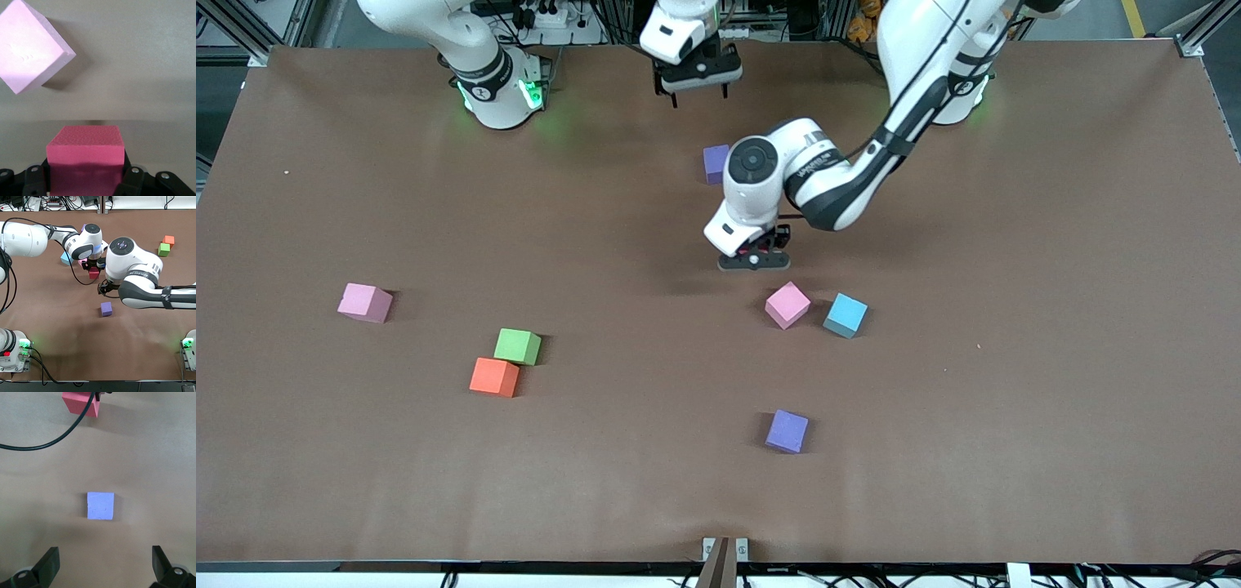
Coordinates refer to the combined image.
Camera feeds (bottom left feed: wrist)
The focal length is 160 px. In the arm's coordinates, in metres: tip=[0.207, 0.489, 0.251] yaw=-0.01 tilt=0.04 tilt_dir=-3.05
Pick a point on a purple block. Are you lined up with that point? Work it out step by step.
Purple block: pixel (100, 506)
Where the gripper would land: (115, 502)
Error right in the picture ≈ -0.034 m
Error up in the picture ≈ 0.001 m
Picture right, in the arm's axes = (cos(yaw), sin(yaw)) = (cos(-0.01), sin(-0.01)) = (1.000, -0.010)
Picture up, in the arm's axes = (-sin(yaw), cos(yaw)) = (0.010, 1.000)
Move = error right × picture right + error up × picture up = -0.034 × (1.000, -0.010) + 0.001 × (0.010, 1.000) = (-0.034, 0.001) m
Goal = tip + move = (0.207, 0.489) + (-0.034, 0.001) = (0.173, 0.490) m
Length of the move = √((-0.034)² + 0.001²) = 0.034 m
Lined up (within 0.02 m)? 0.034 ≥ 0.02, so no
